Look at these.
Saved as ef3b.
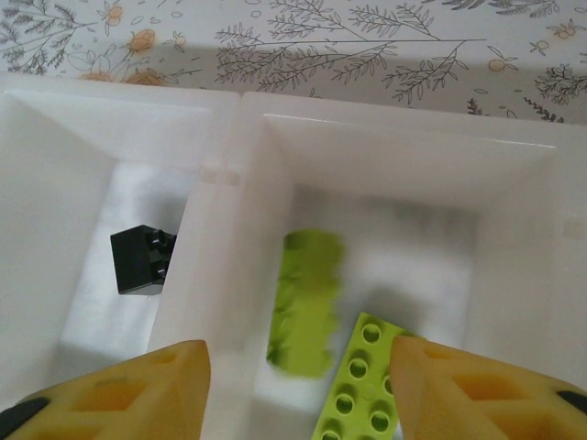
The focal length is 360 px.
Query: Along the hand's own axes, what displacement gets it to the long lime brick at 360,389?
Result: 2.7 centimeters to the right, 6.3 centimeters down and 4.1 centimeters forward to reach the long lime brick at 360,389.
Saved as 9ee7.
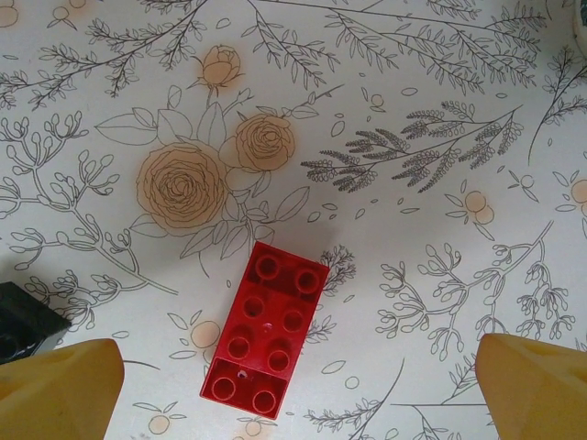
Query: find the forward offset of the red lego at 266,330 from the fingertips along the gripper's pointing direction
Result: Still 3.8 centimeters.
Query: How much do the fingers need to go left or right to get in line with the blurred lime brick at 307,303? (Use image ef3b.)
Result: 0.5 centimeters to the right, roughly.
